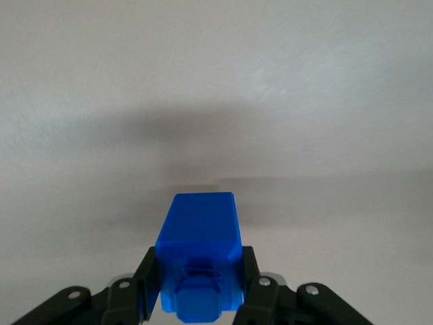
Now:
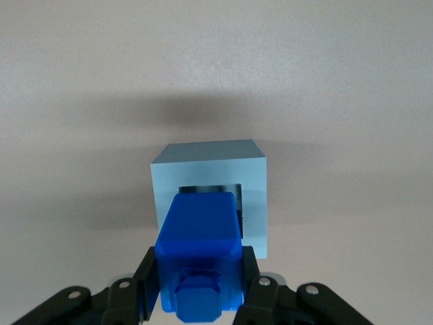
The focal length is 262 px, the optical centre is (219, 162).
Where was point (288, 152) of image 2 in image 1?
out of view
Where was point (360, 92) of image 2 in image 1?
out of view
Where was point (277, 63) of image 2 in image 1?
out of view
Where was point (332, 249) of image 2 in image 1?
out of view
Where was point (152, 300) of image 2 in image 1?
on the gripper
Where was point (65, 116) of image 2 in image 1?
[398, 134]
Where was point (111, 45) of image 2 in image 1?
out of view
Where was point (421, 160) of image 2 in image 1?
out of view
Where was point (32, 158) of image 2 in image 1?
[349, 189]
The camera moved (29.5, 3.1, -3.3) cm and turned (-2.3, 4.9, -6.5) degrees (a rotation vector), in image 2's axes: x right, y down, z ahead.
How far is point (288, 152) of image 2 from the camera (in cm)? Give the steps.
Same point in image 1: out of view, so can't triangulate
Estimated depth ≈ 27.8 cm
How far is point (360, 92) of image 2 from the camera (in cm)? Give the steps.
Same point in image 1: out of view, so can't triangulate
Estimated depth ≈ 26.4 cm
